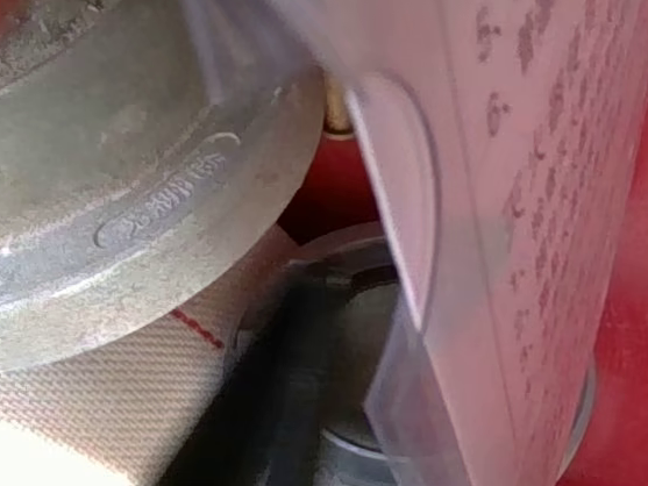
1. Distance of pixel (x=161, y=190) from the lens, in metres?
0.140
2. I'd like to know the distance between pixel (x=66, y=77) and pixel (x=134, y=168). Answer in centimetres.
1.8
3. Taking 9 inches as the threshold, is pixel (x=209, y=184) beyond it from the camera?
no
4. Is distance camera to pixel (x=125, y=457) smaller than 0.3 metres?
yes
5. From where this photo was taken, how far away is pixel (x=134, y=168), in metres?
0.140
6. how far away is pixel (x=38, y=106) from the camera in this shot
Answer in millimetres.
130
